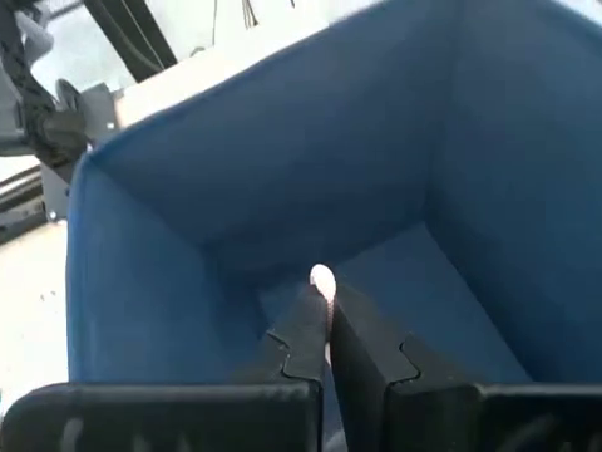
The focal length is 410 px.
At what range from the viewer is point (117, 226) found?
24.1cm

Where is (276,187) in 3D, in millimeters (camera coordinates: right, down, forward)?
(-19, -29, 311)

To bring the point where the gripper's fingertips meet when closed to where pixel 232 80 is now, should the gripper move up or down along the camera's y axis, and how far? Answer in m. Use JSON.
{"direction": "up", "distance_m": 0.103}

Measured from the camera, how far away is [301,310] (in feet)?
0.283

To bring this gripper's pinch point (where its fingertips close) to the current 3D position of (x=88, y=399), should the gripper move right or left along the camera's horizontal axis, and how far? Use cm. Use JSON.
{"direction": "left", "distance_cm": 2.5}

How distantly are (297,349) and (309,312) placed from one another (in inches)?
0.69

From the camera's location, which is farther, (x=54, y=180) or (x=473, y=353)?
(x=54, y=180)

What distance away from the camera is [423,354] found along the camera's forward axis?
68 mm

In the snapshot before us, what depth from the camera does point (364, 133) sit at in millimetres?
302

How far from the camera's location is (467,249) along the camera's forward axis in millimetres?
378

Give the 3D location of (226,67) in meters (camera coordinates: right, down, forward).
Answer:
(-0.114, -0.241, 0.616)

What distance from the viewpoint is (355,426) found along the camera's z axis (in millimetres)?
77

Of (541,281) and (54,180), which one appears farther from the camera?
(54,180)

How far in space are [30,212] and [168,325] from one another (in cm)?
40.7

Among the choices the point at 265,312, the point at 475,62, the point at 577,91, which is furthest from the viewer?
the point at 265,312

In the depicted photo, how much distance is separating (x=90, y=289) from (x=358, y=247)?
0.936ft

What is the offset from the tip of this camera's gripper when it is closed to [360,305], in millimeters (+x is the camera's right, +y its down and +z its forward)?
(7, -2, -19)

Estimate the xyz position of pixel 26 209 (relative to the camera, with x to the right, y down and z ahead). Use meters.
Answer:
(-0.372, -0.023, 0.537)

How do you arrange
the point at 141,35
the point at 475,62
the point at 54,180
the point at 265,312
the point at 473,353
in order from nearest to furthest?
the point at 475,62
the point at 473,353
the point at 265,312
the point at 54,180
the point at 141,35

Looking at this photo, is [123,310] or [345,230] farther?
[345,230]

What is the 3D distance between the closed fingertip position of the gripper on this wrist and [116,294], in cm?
15.4

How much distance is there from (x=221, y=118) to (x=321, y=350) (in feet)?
0.676

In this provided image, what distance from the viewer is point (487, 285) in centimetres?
37.2

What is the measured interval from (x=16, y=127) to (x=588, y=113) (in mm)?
491

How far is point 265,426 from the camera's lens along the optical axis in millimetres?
36

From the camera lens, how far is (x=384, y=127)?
0.305 metres

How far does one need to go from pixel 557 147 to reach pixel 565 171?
0.049 feet
